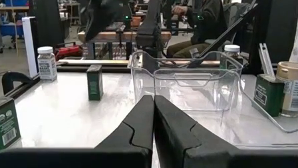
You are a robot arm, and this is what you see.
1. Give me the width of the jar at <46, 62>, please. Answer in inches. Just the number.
2.1
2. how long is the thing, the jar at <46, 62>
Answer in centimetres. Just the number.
11.1
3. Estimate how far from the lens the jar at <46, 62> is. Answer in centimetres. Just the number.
68.1
